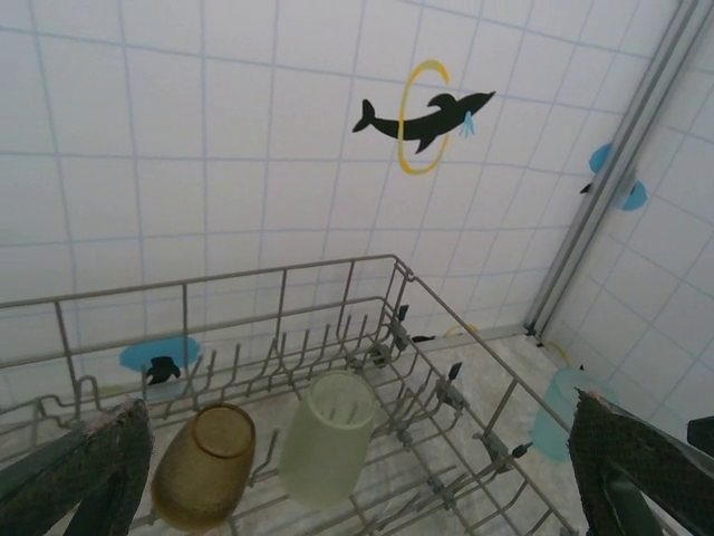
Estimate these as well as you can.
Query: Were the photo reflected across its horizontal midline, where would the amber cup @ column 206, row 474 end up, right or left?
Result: left
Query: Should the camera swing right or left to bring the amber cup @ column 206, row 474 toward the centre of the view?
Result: left
